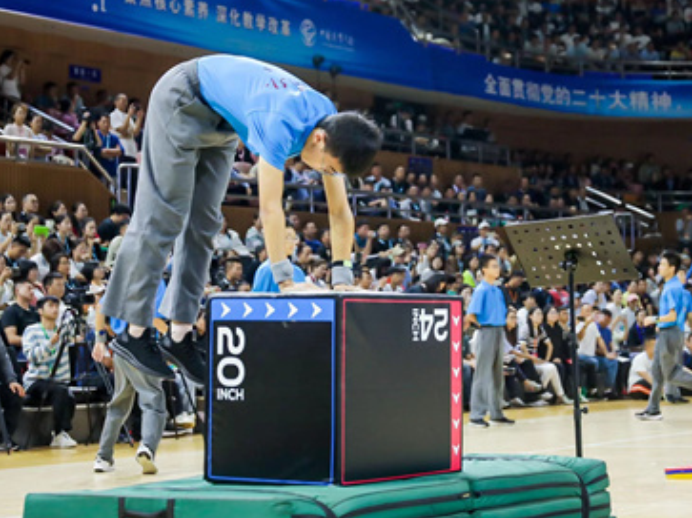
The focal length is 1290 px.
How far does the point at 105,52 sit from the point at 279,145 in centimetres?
1880

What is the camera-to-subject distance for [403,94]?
1093 inches

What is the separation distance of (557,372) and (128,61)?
9.93 m

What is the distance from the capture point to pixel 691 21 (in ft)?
102

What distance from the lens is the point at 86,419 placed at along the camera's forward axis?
43.1 feet

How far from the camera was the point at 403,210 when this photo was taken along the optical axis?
22577mm

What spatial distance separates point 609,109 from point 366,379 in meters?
25.7

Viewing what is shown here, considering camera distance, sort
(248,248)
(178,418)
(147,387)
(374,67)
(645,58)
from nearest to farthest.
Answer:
1. (147,387)
2. (178,418)
3. (248,248)
4. (374,67)
5. (645,58)

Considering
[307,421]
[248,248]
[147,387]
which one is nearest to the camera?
[307,421]

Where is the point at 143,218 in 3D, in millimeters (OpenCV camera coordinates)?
(-813, -166, 5268)

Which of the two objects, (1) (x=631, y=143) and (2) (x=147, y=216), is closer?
(2) (x=147, y=216)

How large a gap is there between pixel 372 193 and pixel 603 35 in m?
11.9

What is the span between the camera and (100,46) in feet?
74.8

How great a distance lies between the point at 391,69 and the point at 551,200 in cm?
519

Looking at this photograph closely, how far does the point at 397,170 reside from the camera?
75.3 ft

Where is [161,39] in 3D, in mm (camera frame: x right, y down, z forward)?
(-2853, -3405, 20111)

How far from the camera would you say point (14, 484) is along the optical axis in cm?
943

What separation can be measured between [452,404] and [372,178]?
695 inches

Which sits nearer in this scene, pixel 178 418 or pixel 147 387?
pixel 147 387

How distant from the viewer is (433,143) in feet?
86.2

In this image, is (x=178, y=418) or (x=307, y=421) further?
(x=178, y=418)

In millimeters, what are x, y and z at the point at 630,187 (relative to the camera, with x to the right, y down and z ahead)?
(6771, -1703, 30456)

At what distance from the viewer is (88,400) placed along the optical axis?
1317 cm
